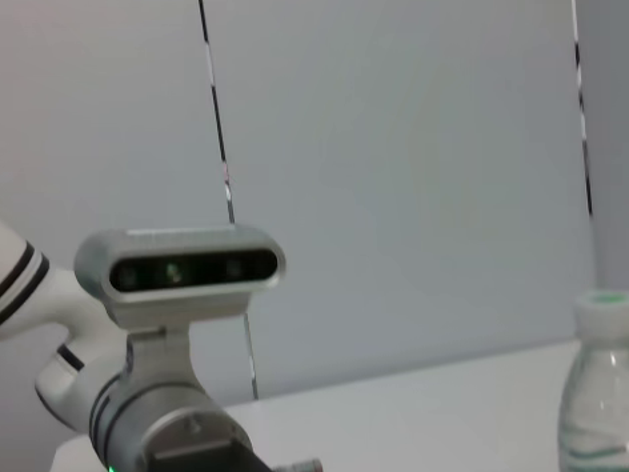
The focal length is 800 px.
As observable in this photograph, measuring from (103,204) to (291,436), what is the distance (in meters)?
0.296

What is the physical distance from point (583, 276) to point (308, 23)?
42.4cm

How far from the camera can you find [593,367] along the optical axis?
397 millimetres

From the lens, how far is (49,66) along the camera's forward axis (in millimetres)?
796

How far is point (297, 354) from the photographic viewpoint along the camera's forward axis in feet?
2.890

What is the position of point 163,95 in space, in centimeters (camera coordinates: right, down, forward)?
(-15.1, -14.1, 81.8)

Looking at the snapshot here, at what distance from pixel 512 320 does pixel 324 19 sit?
0.395m

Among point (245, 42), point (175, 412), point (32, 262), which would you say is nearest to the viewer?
point (175, 412)

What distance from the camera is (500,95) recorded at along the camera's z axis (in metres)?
0.873

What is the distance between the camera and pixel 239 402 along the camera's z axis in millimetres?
876

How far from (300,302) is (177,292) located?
48.6cm

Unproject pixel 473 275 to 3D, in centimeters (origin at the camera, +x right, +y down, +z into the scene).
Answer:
(17.9, 4.4, 89.8)

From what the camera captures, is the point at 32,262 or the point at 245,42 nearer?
the point at 32,262

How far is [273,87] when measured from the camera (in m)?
0.834

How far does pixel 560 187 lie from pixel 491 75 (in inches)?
5.96

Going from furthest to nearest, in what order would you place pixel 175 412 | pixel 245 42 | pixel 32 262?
pixel 245 42
pixel 32 262
pixel 175 412

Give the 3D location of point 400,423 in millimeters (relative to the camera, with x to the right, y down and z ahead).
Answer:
(79, 172, 747)

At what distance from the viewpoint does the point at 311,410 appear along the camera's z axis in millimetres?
813

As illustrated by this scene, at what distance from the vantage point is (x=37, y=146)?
80.5 centimetres

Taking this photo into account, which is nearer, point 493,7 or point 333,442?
point 333,442

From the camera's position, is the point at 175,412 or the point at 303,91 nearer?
the point at 175,412

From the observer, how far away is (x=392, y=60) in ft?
2.785

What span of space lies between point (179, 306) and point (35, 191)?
468mm
